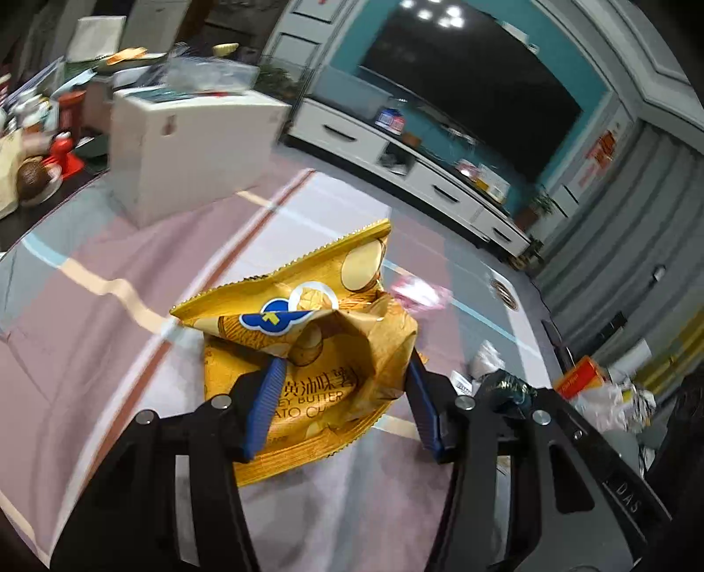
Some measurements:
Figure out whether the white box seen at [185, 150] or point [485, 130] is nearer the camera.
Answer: the white box seen at [185, 150]
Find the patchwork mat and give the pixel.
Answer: [132, 308]
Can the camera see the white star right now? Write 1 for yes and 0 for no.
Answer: 0
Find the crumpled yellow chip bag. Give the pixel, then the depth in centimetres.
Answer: [308, 335], 11cm
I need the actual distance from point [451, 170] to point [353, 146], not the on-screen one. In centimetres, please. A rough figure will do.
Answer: 72cm
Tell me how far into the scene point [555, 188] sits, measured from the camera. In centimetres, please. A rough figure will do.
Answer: 178cm
